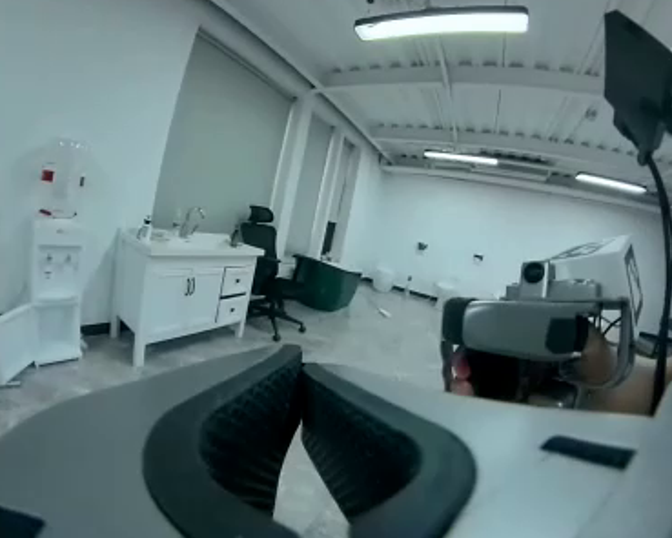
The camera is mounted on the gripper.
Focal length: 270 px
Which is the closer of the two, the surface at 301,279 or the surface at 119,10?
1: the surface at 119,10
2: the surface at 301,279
1: the surface at 119,10
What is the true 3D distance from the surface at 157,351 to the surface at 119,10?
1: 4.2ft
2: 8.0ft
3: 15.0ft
2: 8.0ft
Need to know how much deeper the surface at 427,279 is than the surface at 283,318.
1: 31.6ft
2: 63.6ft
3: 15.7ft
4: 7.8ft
4: 7.8ft
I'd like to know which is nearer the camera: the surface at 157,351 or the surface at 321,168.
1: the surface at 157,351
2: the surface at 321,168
1: the surface at 157,351
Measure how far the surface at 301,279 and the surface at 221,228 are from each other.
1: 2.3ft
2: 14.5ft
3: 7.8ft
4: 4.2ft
4: 4.2ft
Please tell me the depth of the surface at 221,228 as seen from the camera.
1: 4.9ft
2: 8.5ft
2: 8.5ft
